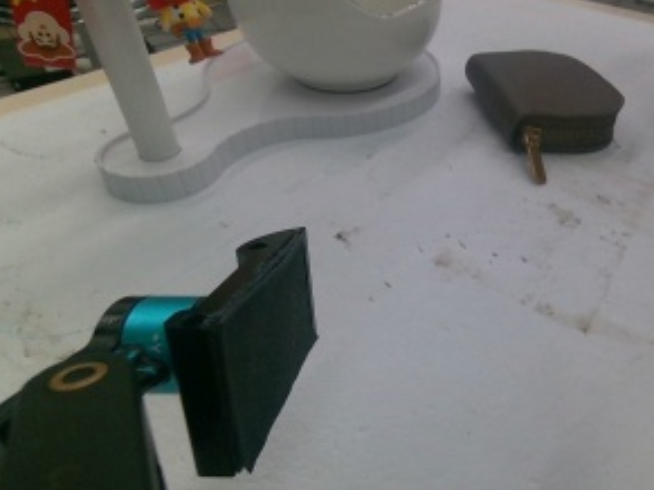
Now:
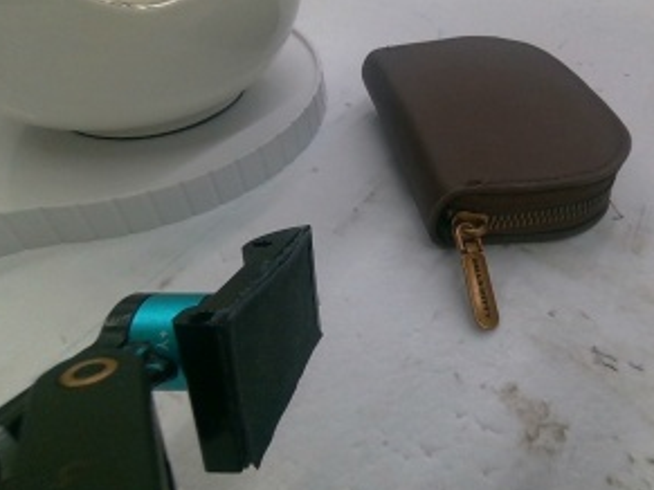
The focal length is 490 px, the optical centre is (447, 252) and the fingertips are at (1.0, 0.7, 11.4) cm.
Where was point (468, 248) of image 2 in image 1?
[531, 143]
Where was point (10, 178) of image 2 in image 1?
[263, 106]
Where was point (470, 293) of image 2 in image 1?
[530, 166]
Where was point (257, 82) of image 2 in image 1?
[404, 71]
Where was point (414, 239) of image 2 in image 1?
[498, 148]
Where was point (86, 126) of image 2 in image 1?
[315, 78]
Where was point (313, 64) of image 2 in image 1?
[435, 67]
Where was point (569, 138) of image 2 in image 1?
[589, 96]
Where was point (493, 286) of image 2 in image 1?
[543, 164]
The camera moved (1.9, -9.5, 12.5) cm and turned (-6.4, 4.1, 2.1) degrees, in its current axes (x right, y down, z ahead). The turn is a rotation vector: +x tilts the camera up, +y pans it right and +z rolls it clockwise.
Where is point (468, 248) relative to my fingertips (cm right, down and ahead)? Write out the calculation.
In image 1: (531, 143)
Lens distortion: small
Without the rotation = (531, 143) rotated by (6.4, -4.1, -2.1) degrees = (492, 83)
Parallax in y = 83 − 248 = -165 px
Pixels from centre = 83 − 252 = -169 px
Depth = (focal length × move down − pixels from centre × move ahead) / parallax = (490 × (-9.5) − (-169) × 12.5) / (-165) = (-4655 − (-2112.5)) / (-165) = -2542.5 / (-165) = 15.4 cm
Right of the camera = (x − centre x) × depth / focal length = (468 − 447) × 15.4 / 490 = 0.7 cm
Down from the camera = (y − centre y) × depth / focal length = (248 − 252) × 15.4 / 490 = -0.1 cm
From the fingertips = (right, down, depth) − fingertips = (0.7, -0.1, 15.4) − (1.0, 0.7, 11.4) = (-0.3, -0.8, 4.0) cm
Between the fingers? no
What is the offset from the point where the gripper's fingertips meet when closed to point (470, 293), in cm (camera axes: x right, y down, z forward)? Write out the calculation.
In image 1: (530, 166)
Lens distortion: small
Without the rotation = (530, 166) rotated by (6.4, -4.1, -2.1) degrees = (492, 107)
Parallax in y = 107 − 293 = -186 px
Pixels from centre = 107 − 252 = -145 px
Depth = (focal length × move down − pixels from centre × move ahead) / parallax = (490 × (-9.5) − (-145) × 12.5) / (-186) = (-4655 − (-1812.5)) / (-186) = -2842.5 / (-186) = 15.3 cm
Right of the camera = (x − centre x) × depth / focal length = (470 − 447) × 15.3 / 490 = 0.7 cm
Down from the camera = (y − centre y) × depth / focal length = (293 − 252) × 15.3 / 490 = 1.3 cm
From the fingertips = (right, down, depth) − fingertips = (0.7, 1.3, 15.3) − (1.0, 0.7, 11.4) = (-0.3, 0.6, 3.9) cm
Between the fingers? no
